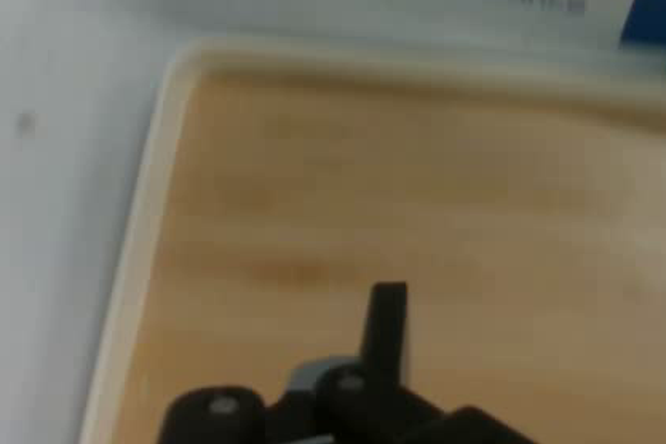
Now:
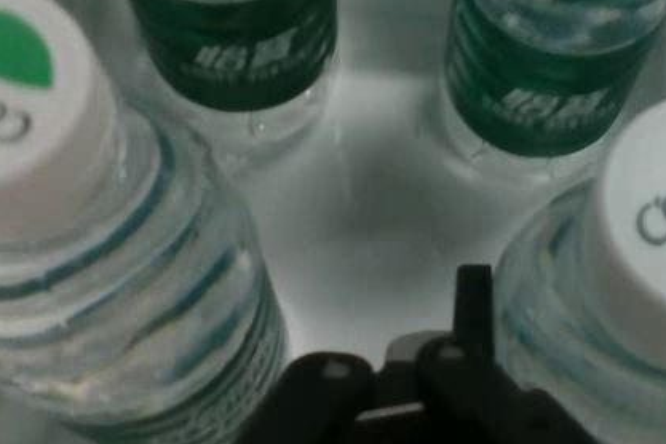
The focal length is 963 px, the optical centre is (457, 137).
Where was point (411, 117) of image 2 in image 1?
out of view
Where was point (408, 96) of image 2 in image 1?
out of view
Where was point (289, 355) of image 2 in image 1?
out of view
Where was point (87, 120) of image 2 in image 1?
out of view
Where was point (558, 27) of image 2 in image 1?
out of view
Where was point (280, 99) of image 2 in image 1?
out of view
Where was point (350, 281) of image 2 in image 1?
out of view
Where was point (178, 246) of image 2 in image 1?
out of view
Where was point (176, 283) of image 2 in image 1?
out of view
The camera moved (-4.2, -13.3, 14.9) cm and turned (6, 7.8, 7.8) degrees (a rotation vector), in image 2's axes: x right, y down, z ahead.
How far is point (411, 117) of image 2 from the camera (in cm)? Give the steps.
In image 1: out of view, so can't triangulate
Estimated depth ≈ 34.4 cm
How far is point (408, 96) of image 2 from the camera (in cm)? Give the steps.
In image 1: out of view, so can't triangulate
Estimated depth ≈ 34.8 cm
